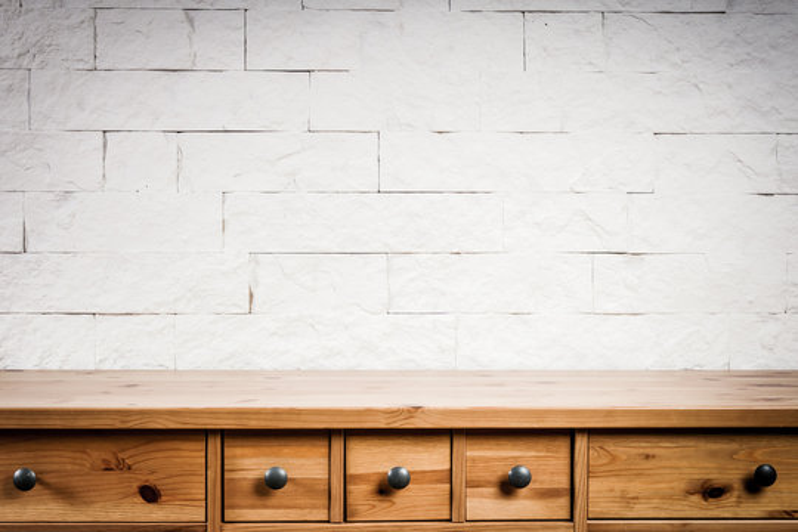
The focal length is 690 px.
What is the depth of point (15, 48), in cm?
128.1
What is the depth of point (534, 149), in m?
1.30
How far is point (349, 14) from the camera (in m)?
1.29
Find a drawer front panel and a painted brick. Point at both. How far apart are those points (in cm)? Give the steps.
Drawer front panel: at (287, 458), depth ≈ 92.4 cm
Painted brick: at (314, 340), depth ≈ 128.7 cm
Difference in the image plane ≈ 11.9 cm
Depth difference = 128.7 - 92.4 = 36.3 cm
Total distance = √(difference in the image plane² + depth difference²) = √(11.9² + 36.3²) = 38.2 cm
